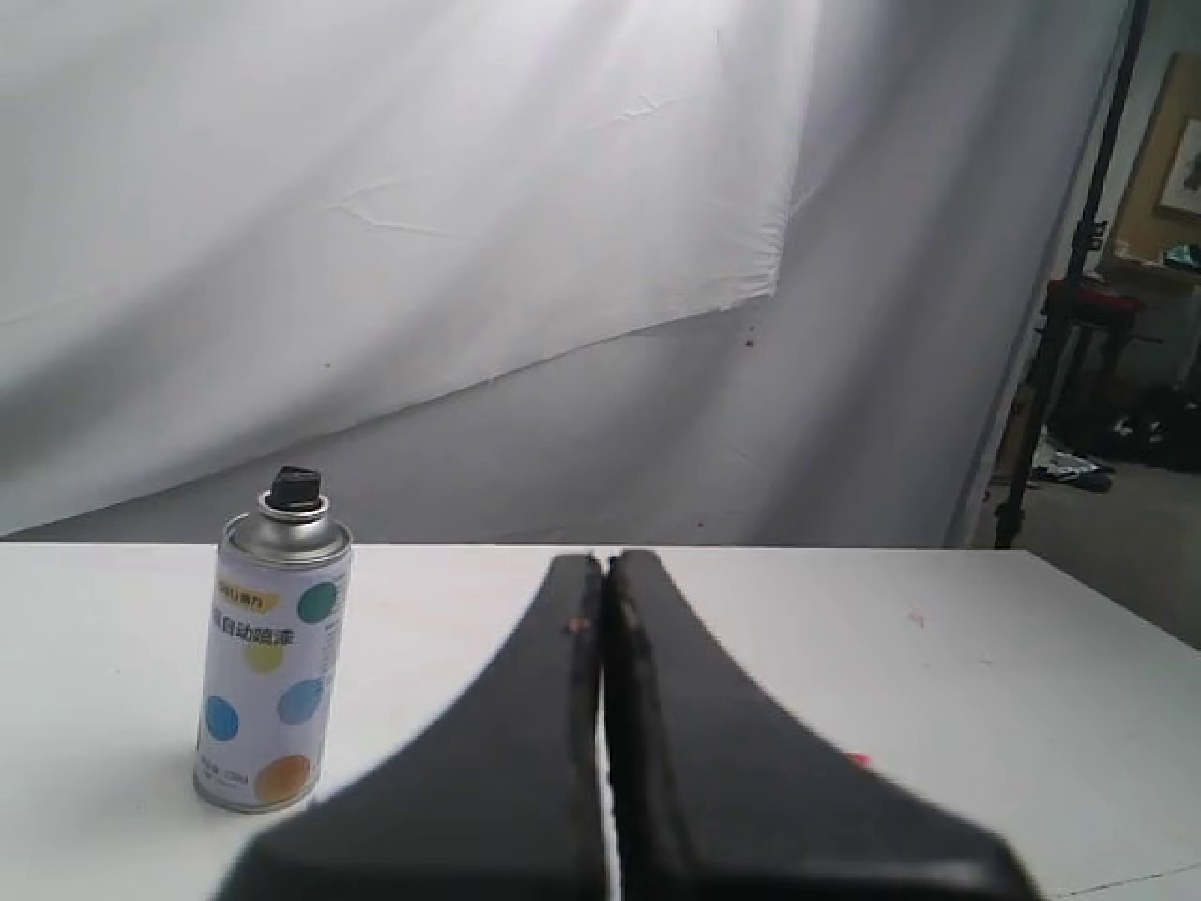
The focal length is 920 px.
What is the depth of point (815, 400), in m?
1.211
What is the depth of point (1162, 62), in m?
5.380
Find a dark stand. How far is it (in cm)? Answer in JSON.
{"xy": [1063, 310], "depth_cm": 130.4}
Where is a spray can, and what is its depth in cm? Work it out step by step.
Location: (276, 648)
Opposite edges: (253, 811), (295, 468)
Size in pixels = sqrt((295 - 253)^2 + (811 - 468)^2) = 346 px
Actual size: about 16.4 cm
Depth = focal length * actual size / size in pixels = 920 * 16.4 / 346 = 43.6 cm
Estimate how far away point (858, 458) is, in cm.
128.0
